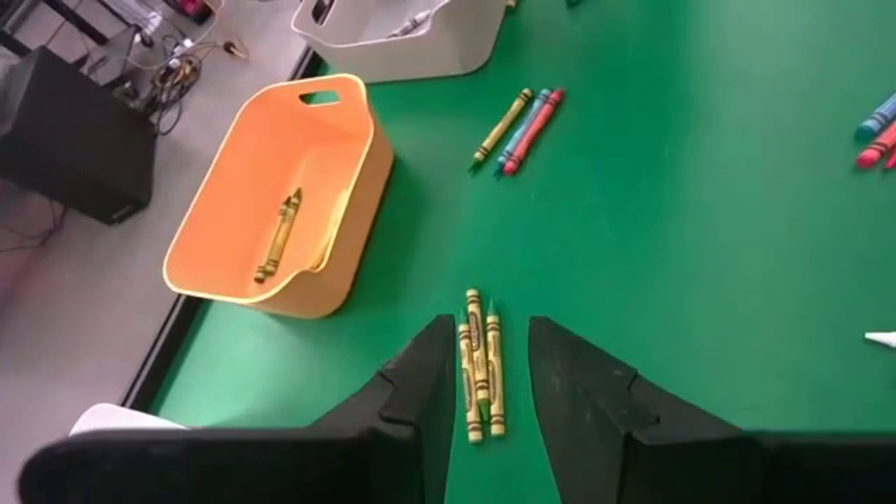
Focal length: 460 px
Zoomed in at the bottom of this image and scrolling up, which of the blue crayon at (x=870, y=128) or the yellow paper-wrapped crayon at (x=473, y=307) comes into view first?
(A) the blue crayon
(B) the yellow paper-wrapped crayon
(B) the yellow paper-wrapped crayon

Would sliding the blue crayon at (x=870, y=128) rightward in the image start closing the horizontal gap to the yellow paper-wrapped crayon at (x=473, y=307)?
(A) yes
(B) no
(B) no

If you edit the photo so the blue crayon at (x=870, y=128) and the yellow paper-wrapped crayon at (x=473, y=307) trade places, would the yellow paper-wrapped crayon at (x=473, y=307) then be on the right or left of the blue crayon at (x=870, y=128)?
(A) left
(B) right
(B) right

In pixel coordinates where y counts downward from the top row, which of the yellow paper-wrapped crayon at (x=473, y=307) or the blue crayon at (x=870, y=128) has the smaller y value?
(A) the yellow paper-wrapped crayon
(B) the blue crayon
(B) the blue crayon

